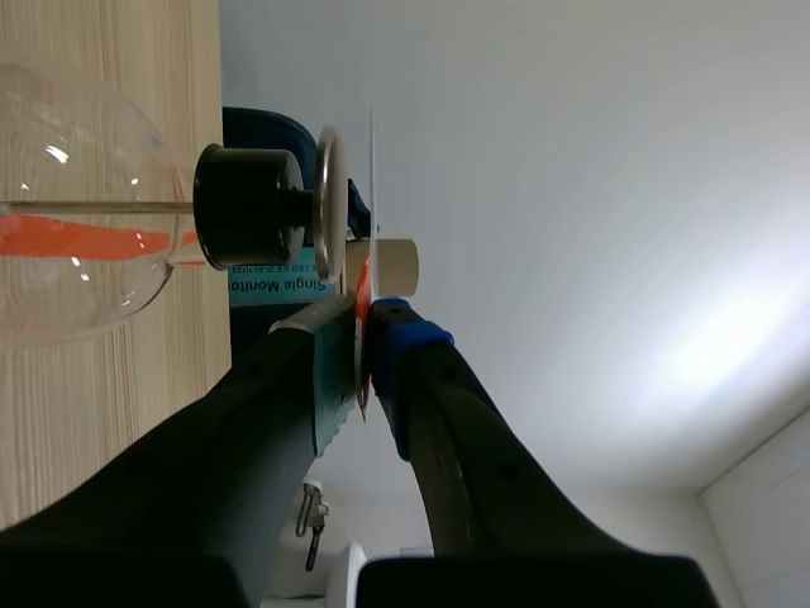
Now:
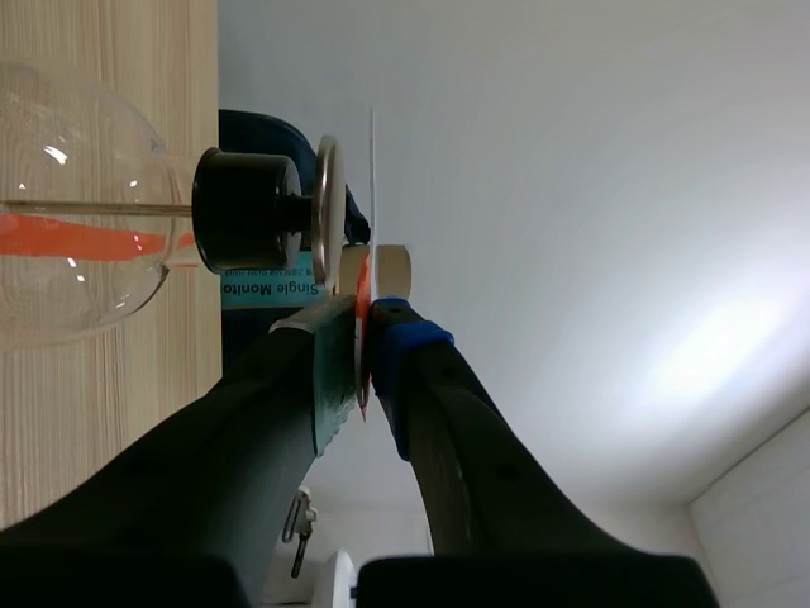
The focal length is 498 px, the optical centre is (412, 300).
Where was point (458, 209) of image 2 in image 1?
[464, 202]
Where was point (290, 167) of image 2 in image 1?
[291, 162]
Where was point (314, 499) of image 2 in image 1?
[326, 493]
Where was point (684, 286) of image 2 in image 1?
[693, 275]
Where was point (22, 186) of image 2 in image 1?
[25, 187]
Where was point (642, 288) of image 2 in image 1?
[650, 277]
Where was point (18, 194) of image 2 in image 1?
[22, 195]
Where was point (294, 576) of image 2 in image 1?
[308, 570]
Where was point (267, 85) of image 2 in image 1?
[270, 81]
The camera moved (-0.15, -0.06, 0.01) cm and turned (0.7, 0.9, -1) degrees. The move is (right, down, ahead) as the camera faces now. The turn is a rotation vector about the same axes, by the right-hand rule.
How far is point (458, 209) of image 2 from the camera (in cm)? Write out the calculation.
Same point in image 1: (464, 202)
Lens distortion: small
With the camera's turn undone = (464, 202) rotated by (-0.7, -0.9, 1) degrees = (458, 209)
Parallax in x = 458 - 458 = 0 px, too small to triangulate
Estimated depth ≈ 106.9 cm
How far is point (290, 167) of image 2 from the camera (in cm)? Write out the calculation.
Same point in image 1: (291, 162)
Lens distortion: small
With the camera's turn undone = (291, 162) rotated by (-0.7, -0.9, 1) degrees = (285, 166)
Parallax in x = 285 - 290 = -5 px, too small to triangulate
Estimated depth ≈ 15.3 cm
